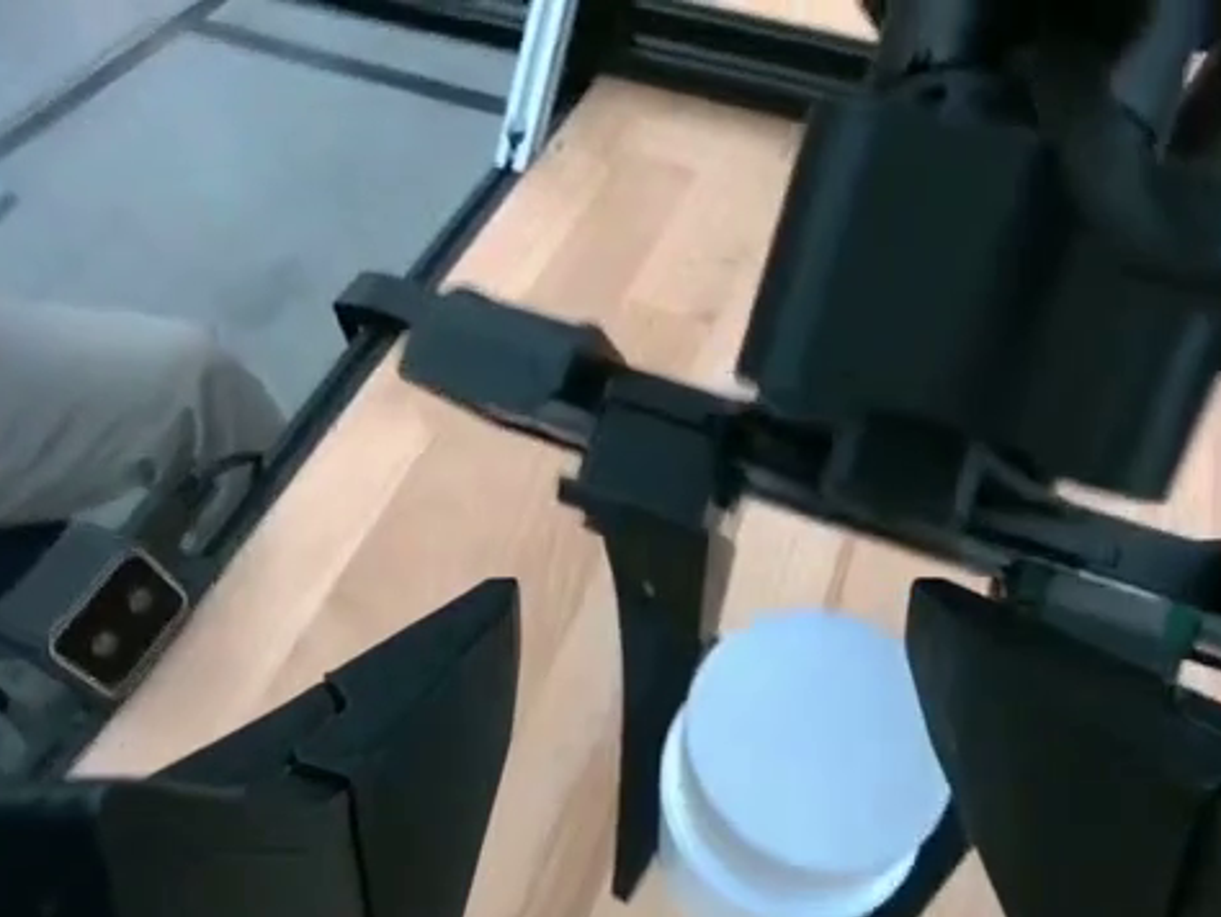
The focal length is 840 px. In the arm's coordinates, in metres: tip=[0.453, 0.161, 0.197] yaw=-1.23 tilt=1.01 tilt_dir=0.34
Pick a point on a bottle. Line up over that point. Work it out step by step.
Bottle: pixel (799, 768)
Going straight down, the gripper lands at: (705, 647)
Error right in the picture ≈ 0.011 m
Error up in the picture ≈ -0.018 m
Picture right, in the arm's axes = (cos(yaw), sin(yaw)) = (cos(-1.23), sin(-1.23)) = (0.334, -0.942)
Picture up, in the arm's axes = (-sin(yaw), cos(yaw)) = (0.942, 0.334)
Move = error right · picture right + error up · picture up = 0.011 · (0.334, -0.942) + (-0.018) · (0.942, 0.334) = (-0.013, -0.016) m
Goal = tip + move = (0.453, 0.161) + (-0.013, -0.016) = (0.440, 0.145) m
Distance to move = √((-0.013)² + (-0.016)²) = 0.021 m
Lined up already (within 0.02 m)? 0.021 ≥ 0.02, so no
